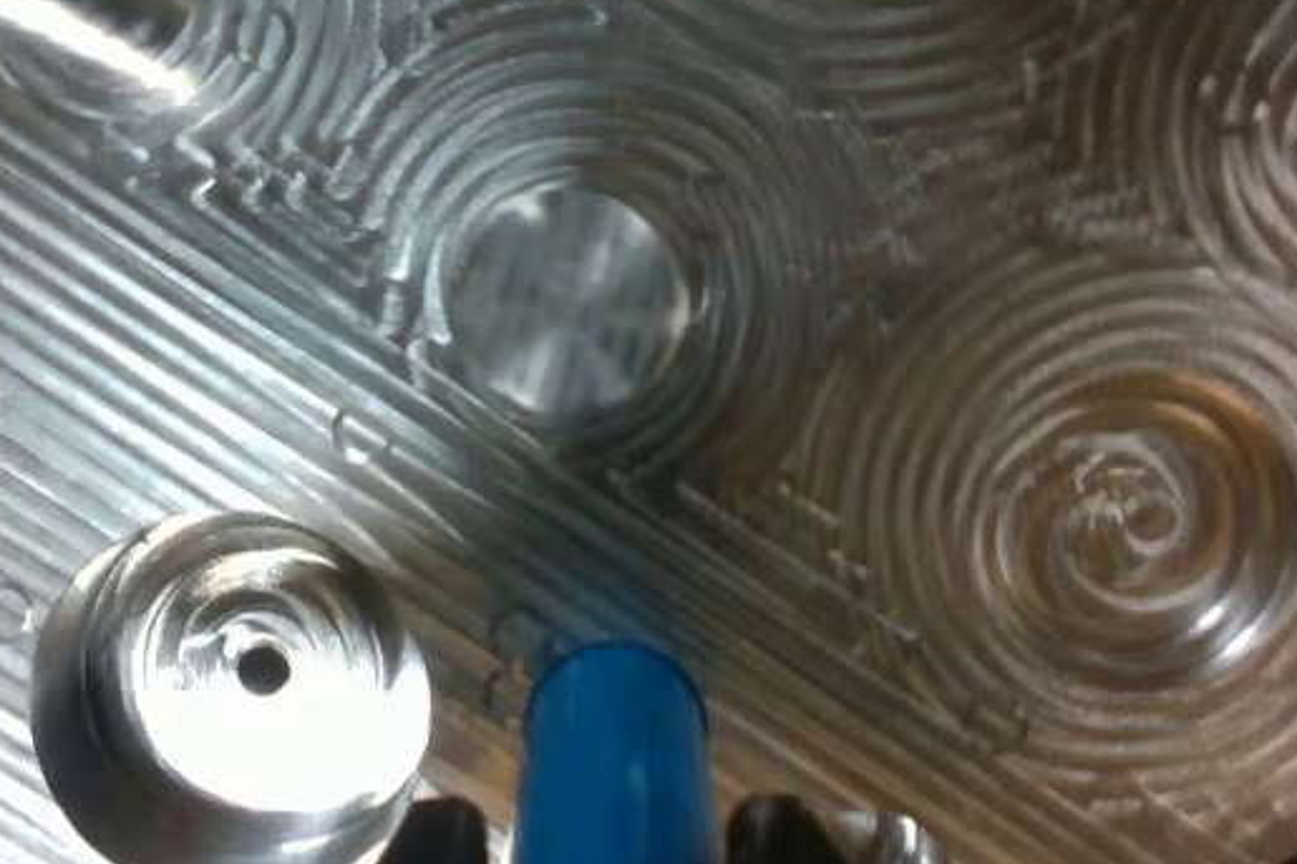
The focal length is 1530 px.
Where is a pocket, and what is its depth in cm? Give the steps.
Location: (232, 701)
Opposite edges: (67, 814), (387, 605)
Span in pixels = √((387 − 67)² + (814 − 605)²) = 382 px
Actual span ≈ 4.1 cm
Distance = focal length × actual span / span in pixels = 1530 × 4.1 / 382 = 16.4 cm
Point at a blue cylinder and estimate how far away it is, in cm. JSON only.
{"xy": [610, 814], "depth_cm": 11.5}
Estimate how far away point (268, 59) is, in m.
0.15
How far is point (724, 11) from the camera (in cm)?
14.6
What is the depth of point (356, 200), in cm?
15.0
